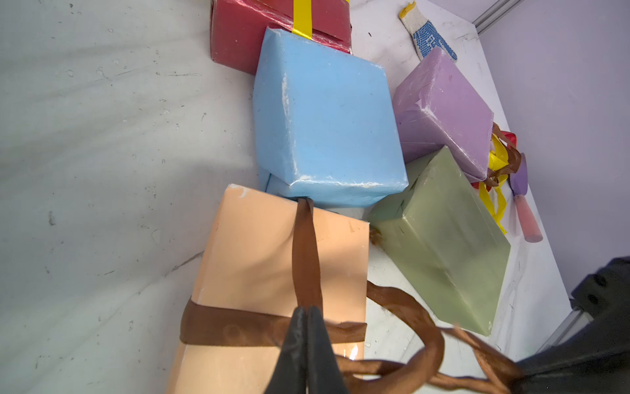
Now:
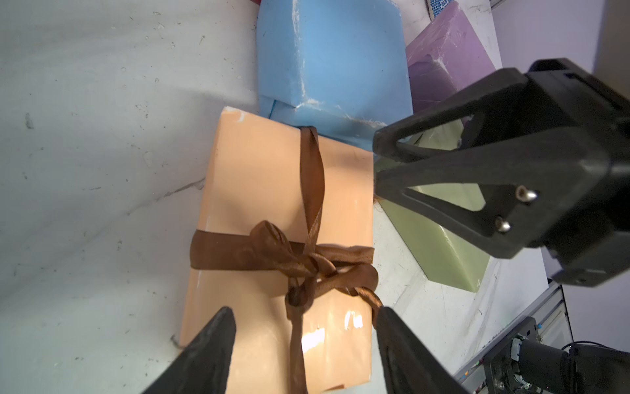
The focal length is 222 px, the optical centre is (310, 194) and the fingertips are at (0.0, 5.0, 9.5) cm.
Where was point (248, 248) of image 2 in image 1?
[235, 324]
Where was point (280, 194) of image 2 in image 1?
[274, 268]
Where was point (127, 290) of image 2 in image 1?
[138, 369]
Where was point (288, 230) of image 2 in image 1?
[278, 303]
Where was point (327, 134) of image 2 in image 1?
[321, 200]
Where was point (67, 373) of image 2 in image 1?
out of view
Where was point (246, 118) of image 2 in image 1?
[248, 193]
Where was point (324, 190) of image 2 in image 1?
[317, 263]
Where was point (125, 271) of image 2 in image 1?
[136, 350]
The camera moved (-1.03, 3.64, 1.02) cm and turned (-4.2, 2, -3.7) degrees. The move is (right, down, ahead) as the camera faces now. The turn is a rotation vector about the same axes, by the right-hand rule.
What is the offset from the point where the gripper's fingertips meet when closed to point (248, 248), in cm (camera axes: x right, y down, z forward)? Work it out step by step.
Same point in image 1: (235, 324)
Lens distortion: small, but non-square pixels can throw off triangulation
Depth ≈ 13.3 cm
Right of the camera ≈ -3.7 cm
Down from the camera ≈ 3.0 cm
Offset = (right, down, depth) − fingertips = (-3.7, 3.0, 13.3) − (0.0, 5.0, 9.5) = (-3.7, -2.0, 3.8) cm
Between the fingers? no
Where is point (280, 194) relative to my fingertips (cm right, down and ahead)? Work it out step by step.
Same point in image 1: (274, 268)
Lens distortion: small
With the camera's turn undone = (274, 268) rotated by (4.2, -2, 3.7) degrees = (263, 248)
Shift in y = 248 − 194 = 54 px
Pixels from centre = 248 − 194 = 54 px
Depth = (focal length × move down − pixels from centre × move ahead) / shift = (222 × 3.64 − 54 × 1.02) / 54 = (808.08 − 55.08) / 54 = 753 / 54 = 13.9 cm
Right of the camera = (x − centre x) × depth / focal length = (280 − 310) × 13.9 / 222 = -1.9 cm
Down from the camera = (y − centre y) × depth / focal length = (194 − 194) × 13.9 / 222 = 0.0 cm
Offset = (right, down, depth) − fingertips = (-1.9, 0.0, 13.9) − (0.0, 5.0, 9.5) = (-1.9, -5.0, 4.4) cm
Between the fingers? no
